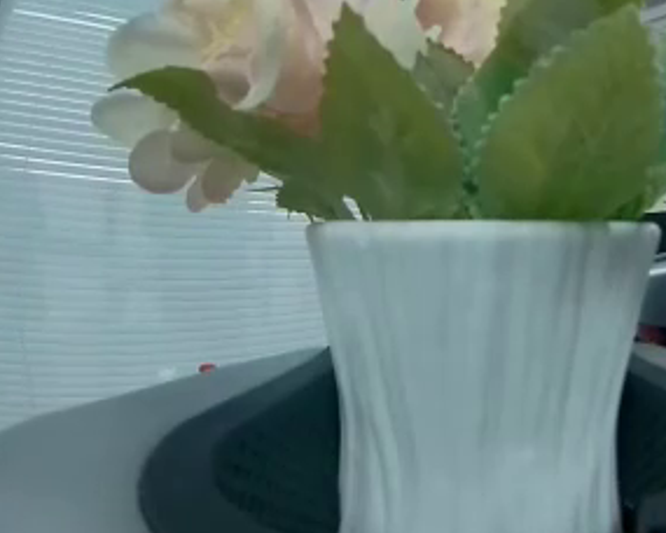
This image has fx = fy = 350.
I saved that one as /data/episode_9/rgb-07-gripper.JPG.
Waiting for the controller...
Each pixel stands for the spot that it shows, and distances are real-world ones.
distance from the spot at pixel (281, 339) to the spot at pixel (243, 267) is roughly 0.208 m
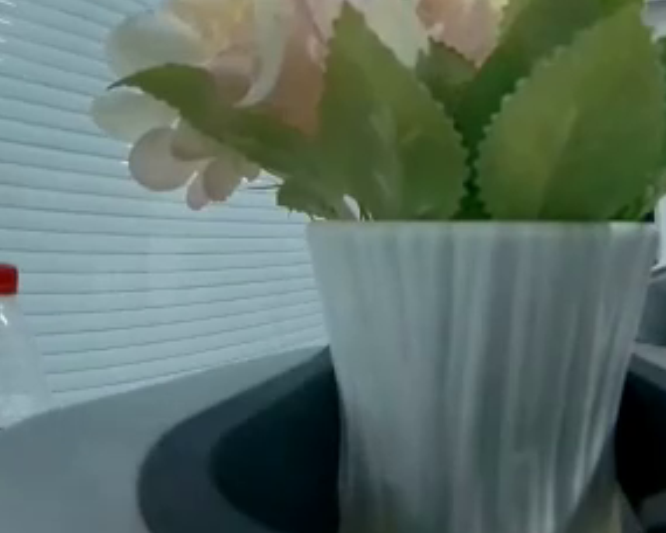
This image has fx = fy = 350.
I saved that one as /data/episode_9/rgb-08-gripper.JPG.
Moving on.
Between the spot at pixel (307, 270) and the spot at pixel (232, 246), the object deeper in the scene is the spot at pixel (307, 270).
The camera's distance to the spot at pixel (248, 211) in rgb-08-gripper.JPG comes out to 0.584 m.
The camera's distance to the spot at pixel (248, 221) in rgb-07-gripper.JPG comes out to 0.909 m.
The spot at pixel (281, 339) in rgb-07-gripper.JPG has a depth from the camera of 0.975 m.
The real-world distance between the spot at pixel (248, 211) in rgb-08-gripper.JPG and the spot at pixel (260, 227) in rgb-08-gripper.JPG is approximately 0.033 m.
